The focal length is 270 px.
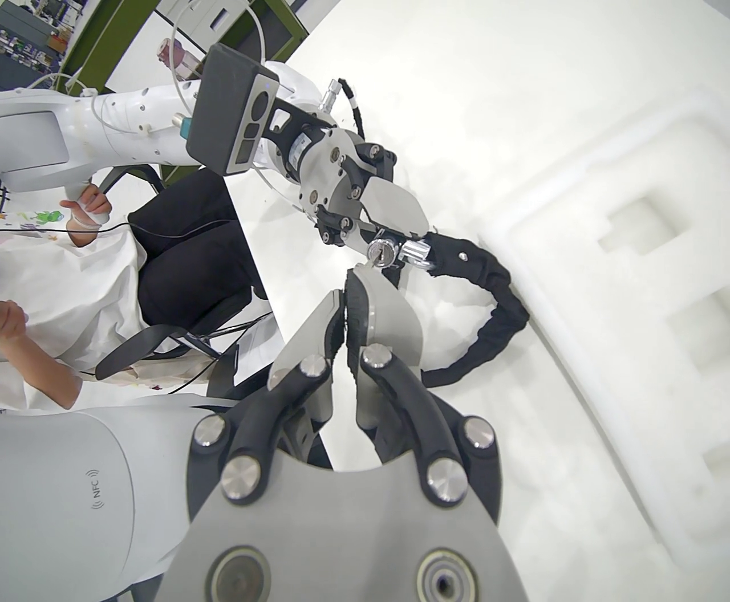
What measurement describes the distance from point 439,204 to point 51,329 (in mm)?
837

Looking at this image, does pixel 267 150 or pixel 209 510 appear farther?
pixel 267 150

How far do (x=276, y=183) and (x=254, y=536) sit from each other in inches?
18.50

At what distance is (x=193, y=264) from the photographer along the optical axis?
2.038 ft

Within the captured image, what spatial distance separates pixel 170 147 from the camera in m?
0.292

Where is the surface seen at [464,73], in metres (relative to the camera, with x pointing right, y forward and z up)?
(0.132, 0.300, 0.256)

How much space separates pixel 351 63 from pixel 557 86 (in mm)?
278

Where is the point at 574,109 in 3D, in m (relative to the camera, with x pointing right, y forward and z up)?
(0.219, 0.244, 0.180)

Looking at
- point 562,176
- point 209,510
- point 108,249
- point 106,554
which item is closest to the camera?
point 209,510

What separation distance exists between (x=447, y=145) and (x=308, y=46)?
12.81 inches

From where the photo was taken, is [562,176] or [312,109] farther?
[312,109]

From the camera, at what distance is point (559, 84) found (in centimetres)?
25.0

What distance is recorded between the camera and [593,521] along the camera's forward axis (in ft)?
0.691

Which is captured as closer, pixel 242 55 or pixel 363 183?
pixel 242 55

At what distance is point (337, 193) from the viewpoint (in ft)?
0.734

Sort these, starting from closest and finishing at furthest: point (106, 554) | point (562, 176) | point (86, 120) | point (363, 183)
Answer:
point (363, 183)
point (562, 176)
point (106, 554)
point (86, 120)

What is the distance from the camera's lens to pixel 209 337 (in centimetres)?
80.4

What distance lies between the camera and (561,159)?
24.7cm

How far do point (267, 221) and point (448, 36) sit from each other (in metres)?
0.356

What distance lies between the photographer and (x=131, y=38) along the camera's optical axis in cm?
54.9

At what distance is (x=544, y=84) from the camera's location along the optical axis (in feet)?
0.846

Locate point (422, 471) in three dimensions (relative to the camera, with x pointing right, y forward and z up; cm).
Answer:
(1.6, 6.0, -4.0)

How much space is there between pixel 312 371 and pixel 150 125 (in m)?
0.345
